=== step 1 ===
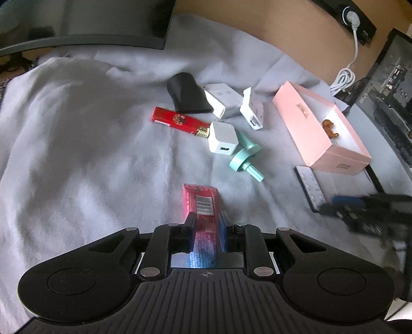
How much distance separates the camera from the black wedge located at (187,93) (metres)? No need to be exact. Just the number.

0.27

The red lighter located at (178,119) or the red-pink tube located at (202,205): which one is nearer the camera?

red-pink tube

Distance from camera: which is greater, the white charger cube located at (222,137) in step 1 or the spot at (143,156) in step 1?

white charger cube located at (222,137) in step 1

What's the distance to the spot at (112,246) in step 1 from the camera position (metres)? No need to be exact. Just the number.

0.08

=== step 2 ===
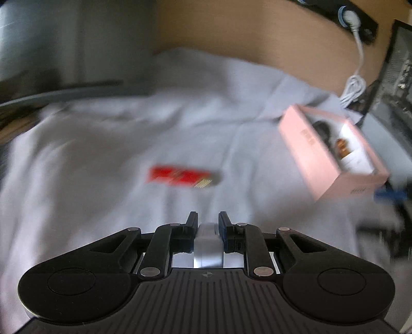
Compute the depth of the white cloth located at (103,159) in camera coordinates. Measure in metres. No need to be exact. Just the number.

0.24

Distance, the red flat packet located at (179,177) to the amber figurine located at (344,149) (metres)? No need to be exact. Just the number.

0.37

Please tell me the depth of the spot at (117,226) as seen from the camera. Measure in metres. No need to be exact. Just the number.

0.20

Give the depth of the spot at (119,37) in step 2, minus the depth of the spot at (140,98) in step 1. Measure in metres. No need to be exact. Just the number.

-0.07

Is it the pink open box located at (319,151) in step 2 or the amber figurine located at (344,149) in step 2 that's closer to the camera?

pink open box

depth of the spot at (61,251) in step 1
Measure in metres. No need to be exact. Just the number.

0.12

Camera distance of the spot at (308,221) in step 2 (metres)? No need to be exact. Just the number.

0.25

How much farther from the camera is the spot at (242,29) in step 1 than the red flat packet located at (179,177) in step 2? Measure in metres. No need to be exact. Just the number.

0.09

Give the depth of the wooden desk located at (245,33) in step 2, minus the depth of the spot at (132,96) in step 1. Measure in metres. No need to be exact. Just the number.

0.06

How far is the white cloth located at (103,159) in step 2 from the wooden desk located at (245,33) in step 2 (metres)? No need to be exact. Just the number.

0.36

